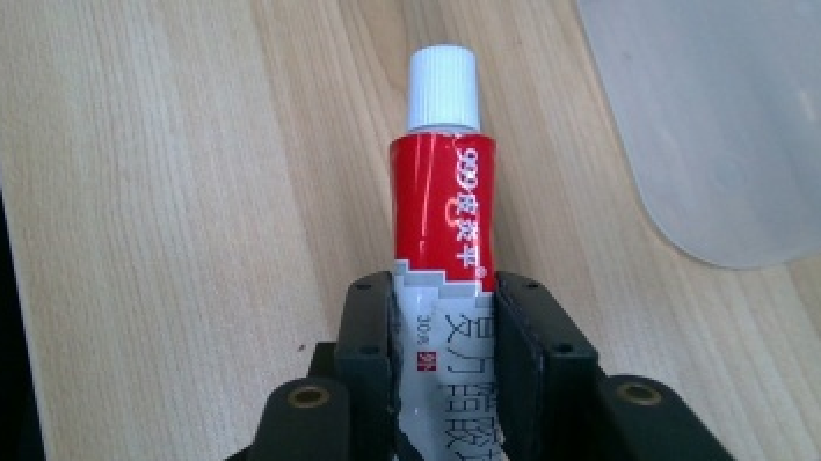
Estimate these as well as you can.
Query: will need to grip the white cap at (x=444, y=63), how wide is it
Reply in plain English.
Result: The width of the white cap at (x=444, y=63) is 0.013 meters.
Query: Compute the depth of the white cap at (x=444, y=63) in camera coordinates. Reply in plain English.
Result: The white cap at (x=444, y=63) appears at a camera distance of 0.096 meters.
